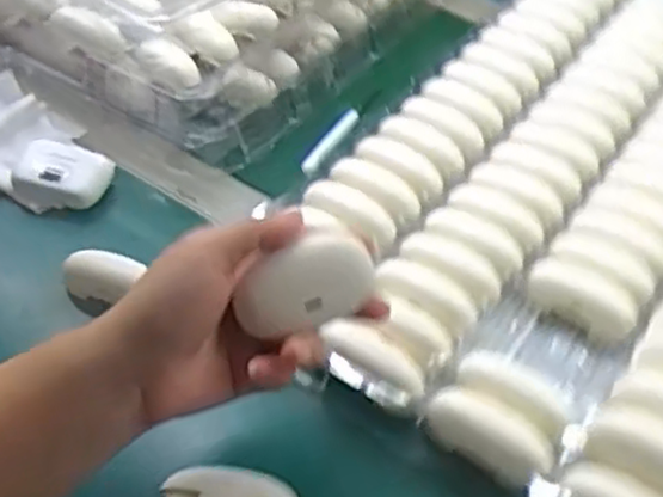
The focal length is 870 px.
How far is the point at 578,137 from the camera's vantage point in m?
0.64

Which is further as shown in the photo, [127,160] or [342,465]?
[127,160]

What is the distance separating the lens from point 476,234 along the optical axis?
56.5 cm

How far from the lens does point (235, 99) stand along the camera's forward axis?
61.7cm

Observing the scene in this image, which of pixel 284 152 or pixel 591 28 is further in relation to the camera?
pixel 591 28

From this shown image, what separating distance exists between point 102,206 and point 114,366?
0.830ft

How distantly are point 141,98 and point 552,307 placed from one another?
0.32m

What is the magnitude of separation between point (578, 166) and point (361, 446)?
0.27 meters

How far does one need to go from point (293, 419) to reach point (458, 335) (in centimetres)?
10.7

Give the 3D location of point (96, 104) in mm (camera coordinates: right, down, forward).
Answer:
(-172, -106, 623)

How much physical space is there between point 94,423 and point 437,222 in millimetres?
279

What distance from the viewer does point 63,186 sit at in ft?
1.91

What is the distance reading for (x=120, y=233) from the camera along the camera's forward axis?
23.43 inches

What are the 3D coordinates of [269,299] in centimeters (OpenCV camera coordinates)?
(-2.9, 2.3, 40.9)

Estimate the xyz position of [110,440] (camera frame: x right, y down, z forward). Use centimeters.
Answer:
(-9.6, 8.3, 37.9)

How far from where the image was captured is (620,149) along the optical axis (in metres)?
0.64

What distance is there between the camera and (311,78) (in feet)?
2.23

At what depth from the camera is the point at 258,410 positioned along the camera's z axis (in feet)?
1.63

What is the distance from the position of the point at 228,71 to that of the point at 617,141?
0.29m

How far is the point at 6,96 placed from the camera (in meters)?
0.65

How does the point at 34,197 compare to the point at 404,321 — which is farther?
the point at 34,197

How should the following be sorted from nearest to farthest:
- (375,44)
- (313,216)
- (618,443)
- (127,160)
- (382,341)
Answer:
(618,443)
(382,341)
(313,216)
(127,160)
(375,44)

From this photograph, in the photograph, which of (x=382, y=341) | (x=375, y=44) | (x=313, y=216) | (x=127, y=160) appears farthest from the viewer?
(x=375, y=44)
